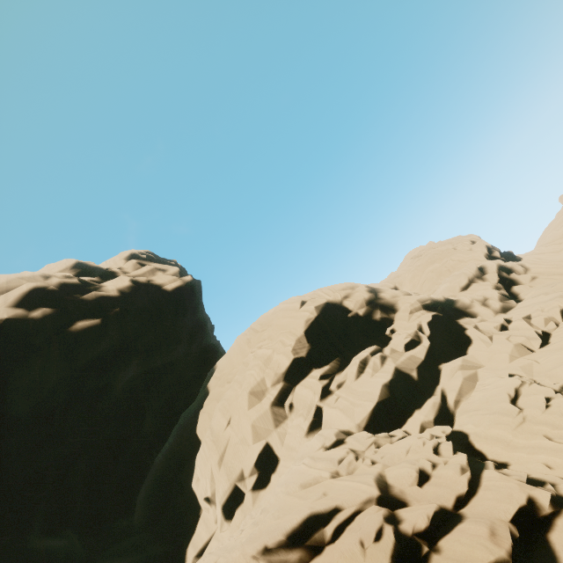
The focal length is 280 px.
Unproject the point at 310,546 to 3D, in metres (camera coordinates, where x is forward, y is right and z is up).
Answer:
(6.62, 0.67, -6.24)

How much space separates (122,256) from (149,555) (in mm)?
32899

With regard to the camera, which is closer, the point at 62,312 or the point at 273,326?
the point at 273,326

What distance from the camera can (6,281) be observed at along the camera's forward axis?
24.3m

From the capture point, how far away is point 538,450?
9.27m

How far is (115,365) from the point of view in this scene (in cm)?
2264

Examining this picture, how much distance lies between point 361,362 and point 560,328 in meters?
13.9

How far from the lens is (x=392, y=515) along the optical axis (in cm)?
718

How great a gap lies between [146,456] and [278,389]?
516 inches

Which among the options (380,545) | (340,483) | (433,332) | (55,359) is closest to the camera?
(380,545)

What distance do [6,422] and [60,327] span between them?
7030mm

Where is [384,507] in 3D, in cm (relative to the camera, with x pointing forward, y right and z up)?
(758, 278, -607)

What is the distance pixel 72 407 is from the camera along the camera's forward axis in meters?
19.8

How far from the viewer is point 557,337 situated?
1730 centimetres

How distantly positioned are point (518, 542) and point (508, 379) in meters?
8.52

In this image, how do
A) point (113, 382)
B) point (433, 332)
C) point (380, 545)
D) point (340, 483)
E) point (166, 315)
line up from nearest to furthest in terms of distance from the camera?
point (380, 545) → point (340, 483) → point (433, 332) → point (113, 382) → point (166, 315)

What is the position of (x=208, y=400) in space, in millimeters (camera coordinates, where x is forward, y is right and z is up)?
(19484, -5084, -8250)

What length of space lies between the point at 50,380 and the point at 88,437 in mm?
4908

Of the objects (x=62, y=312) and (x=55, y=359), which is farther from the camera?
(x=62, y=312)

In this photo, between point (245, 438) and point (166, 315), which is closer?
point (245, 438)

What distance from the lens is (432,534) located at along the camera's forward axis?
6719 millimetres

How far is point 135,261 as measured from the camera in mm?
36438

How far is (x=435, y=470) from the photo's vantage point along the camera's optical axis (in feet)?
27.6
